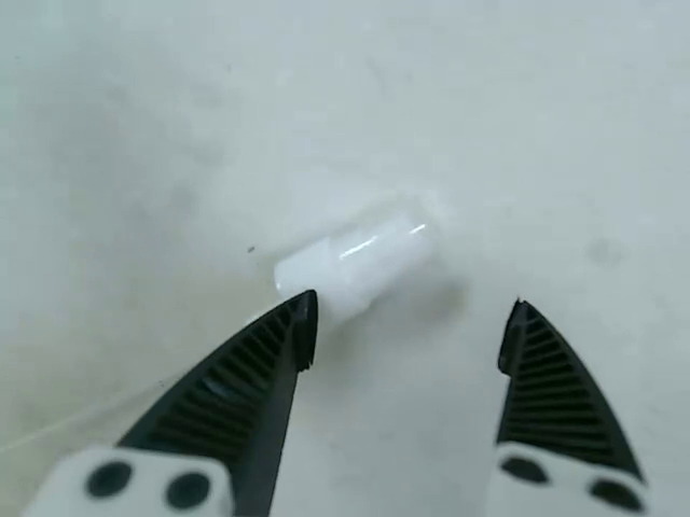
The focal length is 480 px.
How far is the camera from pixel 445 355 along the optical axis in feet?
0.493

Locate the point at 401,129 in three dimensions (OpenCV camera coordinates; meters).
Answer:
(0.012, -0.033, 0.124)

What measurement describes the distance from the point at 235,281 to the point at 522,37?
100mm

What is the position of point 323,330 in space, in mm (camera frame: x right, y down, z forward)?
(-10, 22, 151)

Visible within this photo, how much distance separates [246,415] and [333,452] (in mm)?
88

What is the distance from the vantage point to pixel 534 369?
101mm

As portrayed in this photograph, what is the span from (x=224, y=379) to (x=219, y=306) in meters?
0.055

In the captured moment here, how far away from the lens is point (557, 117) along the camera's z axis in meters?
0.120

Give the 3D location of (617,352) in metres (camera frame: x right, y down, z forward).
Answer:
(0.078, 0.028, 0.146)

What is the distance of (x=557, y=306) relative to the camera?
14.1 cm

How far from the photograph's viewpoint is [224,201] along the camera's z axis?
0.446ft

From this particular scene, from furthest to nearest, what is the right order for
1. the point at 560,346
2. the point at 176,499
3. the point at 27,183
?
the point at 27,183 > the point at 560,346 > the point at 176,499

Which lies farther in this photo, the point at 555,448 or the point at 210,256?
the point at 210,256

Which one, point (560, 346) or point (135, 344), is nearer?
point (560, 346)

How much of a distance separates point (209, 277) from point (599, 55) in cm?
11.9

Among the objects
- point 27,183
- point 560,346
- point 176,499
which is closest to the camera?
point 176,499

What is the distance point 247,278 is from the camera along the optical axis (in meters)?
0.145

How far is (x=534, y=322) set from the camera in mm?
116

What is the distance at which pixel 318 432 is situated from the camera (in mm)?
167

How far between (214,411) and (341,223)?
6.3cm

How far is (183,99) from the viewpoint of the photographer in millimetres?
127

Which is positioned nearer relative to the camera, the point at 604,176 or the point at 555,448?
the point at 555,448
